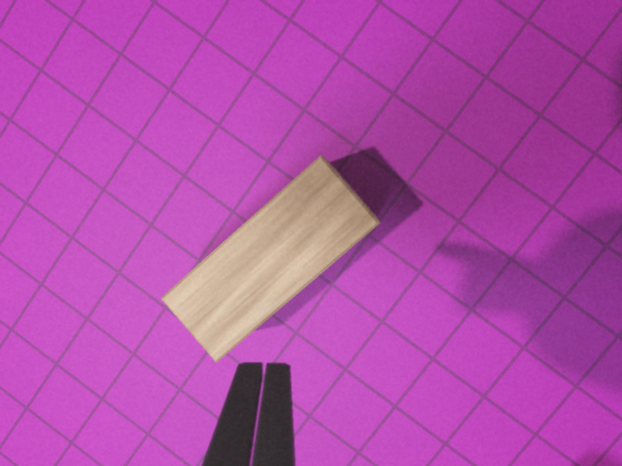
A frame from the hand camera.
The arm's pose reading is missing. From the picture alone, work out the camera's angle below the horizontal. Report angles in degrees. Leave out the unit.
83
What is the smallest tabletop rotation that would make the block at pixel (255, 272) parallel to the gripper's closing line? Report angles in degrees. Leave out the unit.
42
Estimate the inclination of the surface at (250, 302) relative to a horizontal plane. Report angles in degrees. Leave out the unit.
0
